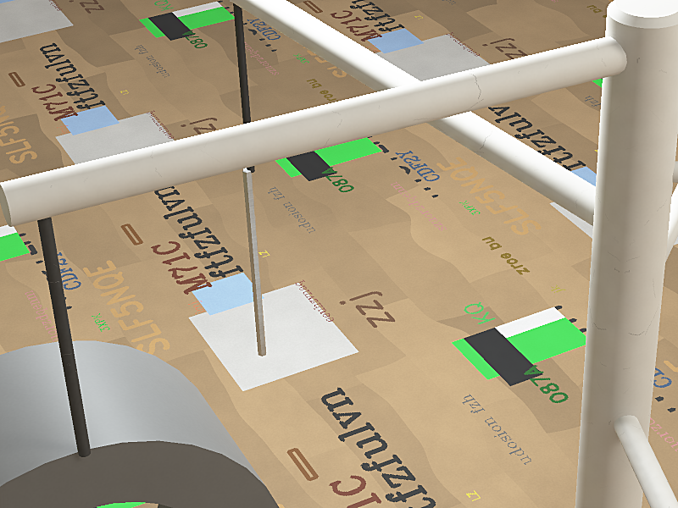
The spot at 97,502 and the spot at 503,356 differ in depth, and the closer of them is the spot at 97,502.
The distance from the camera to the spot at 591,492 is 18 in.
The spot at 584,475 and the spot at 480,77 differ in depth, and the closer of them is the spot at 480,77.
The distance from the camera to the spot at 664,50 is 15 in.
